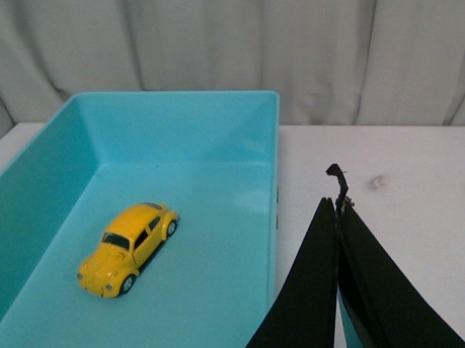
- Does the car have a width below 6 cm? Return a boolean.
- True
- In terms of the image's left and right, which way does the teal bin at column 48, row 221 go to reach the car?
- Right.
